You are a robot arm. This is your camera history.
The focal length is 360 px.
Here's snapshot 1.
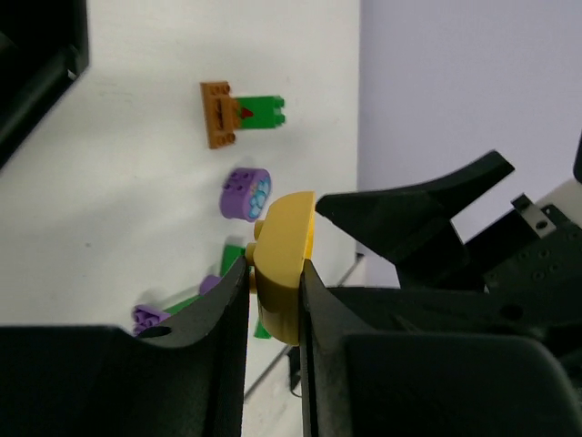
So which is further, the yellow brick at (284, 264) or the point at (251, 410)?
point at (251, 410)

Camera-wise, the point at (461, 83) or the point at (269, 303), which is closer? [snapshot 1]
point at (269, 303)

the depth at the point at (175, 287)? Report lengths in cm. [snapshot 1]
34.3

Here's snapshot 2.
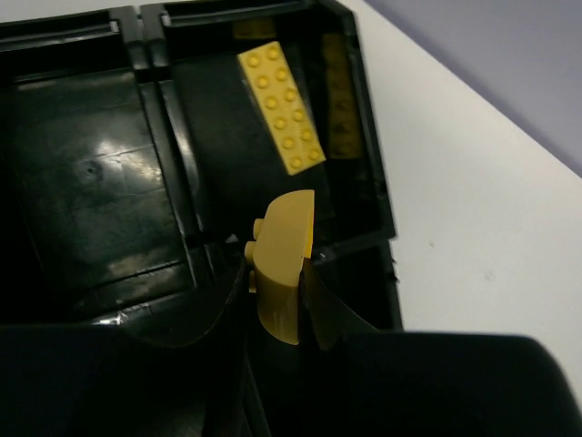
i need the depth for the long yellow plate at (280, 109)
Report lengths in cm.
25.8

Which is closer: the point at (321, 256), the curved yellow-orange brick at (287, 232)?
curved yellow-orange brick at (287, 232)

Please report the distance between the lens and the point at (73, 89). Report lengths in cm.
23.7

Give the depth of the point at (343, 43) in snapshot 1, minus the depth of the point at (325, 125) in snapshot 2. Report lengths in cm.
35.4

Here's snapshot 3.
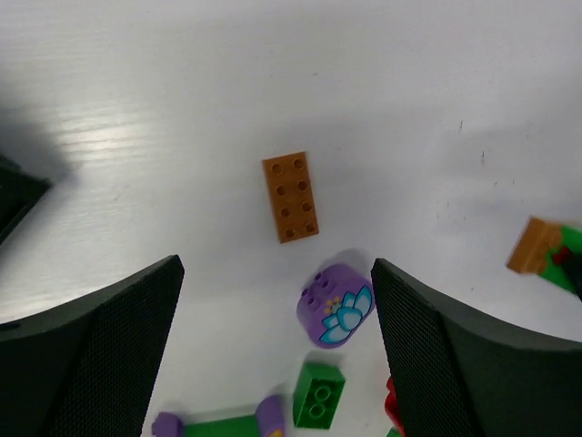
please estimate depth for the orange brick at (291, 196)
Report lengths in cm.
26.2

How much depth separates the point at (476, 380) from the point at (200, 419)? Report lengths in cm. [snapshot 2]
4.0

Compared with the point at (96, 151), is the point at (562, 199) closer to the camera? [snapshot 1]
yes

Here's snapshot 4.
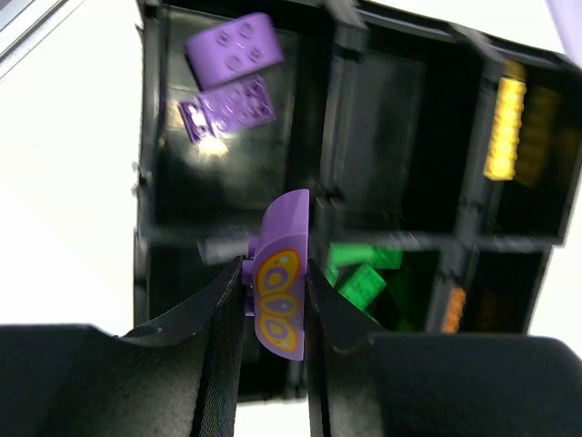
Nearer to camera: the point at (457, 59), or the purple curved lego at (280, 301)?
purple curved lego at (280, 301)

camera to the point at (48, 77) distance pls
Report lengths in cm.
24.3

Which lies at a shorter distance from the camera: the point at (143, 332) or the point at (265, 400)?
point at (143, 332)

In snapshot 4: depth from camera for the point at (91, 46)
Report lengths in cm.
24.5

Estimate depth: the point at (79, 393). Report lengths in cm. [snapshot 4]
3.5

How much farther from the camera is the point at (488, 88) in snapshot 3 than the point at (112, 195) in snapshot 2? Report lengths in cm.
4.4

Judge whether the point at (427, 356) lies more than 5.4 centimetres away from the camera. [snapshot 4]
no

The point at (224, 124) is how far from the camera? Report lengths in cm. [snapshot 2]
26.1

